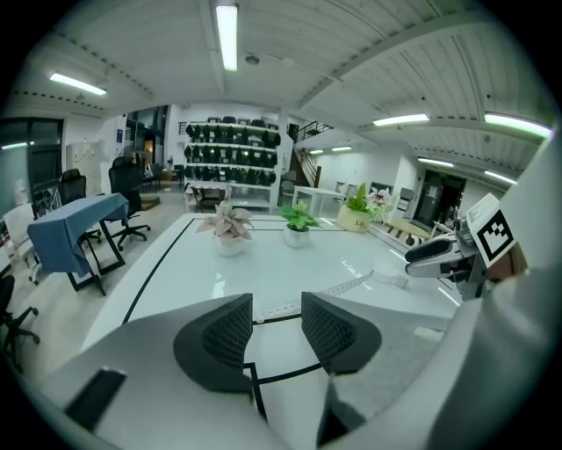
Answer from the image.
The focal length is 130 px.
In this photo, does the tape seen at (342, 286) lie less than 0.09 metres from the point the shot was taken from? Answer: No
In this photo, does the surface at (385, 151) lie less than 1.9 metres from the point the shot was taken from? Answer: No
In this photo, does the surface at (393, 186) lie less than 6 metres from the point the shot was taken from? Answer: Yes
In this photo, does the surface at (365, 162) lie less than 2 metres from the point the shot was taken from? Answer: No
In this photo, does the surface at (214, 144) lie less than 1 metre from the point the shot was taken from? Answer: No
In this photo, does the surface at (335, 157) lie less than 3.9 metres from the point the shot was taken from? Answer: No
